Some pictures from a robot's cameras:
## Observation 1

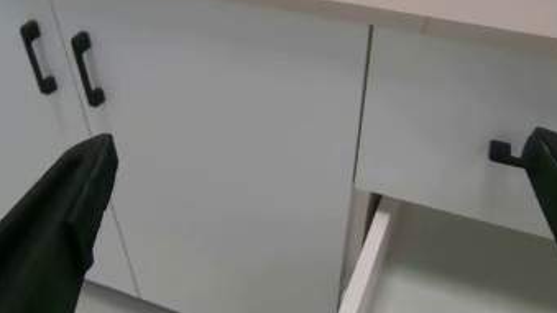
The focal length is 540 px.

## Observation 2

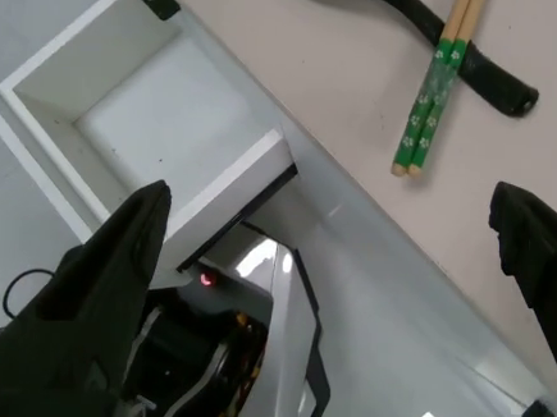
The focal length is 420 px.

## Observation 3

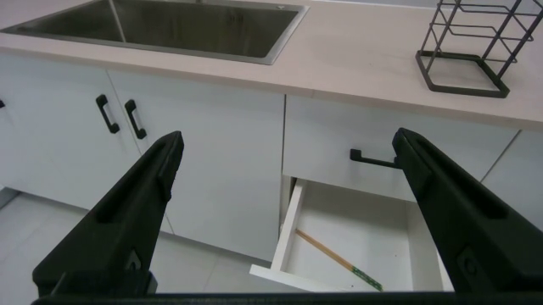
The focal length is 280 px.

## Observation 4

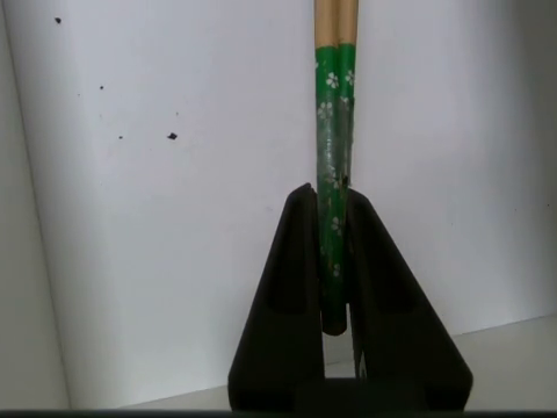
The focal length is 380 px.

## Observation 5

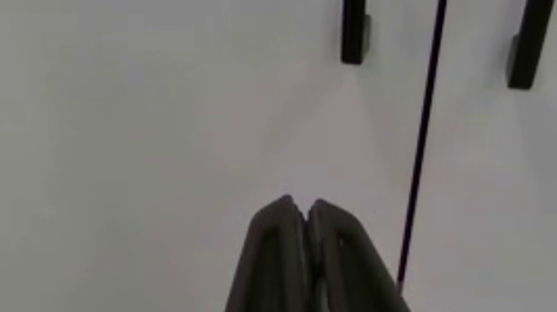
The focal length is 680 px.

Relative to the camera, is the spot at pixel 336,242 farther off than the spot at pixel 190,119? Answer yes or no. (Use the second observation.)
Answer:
yes
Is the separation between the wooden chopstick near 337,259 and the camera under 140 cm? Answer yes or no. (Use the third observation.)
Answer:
yes
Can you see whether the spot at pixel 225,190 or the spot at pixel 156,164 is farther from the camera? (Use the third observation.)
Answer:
spot at pixel 225,190
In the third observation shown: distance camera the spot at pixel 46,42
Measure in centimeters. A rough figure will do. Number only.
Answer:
61
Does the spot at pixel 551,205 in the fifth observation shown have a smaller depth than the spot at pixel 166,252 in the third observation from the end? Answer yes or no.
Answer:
yes
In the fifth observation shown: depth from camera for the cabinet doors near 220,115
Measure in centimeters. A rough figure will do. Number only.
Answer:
41
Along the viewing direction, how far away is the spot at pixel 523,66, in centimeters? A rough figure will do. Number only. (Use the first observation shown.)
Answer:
48
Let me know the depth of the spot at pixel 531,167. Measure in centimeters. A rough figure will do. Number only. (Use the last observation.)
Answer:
39
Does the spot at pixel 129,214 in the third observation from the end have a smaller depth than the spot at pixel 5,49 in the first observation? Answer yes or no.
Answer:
yes
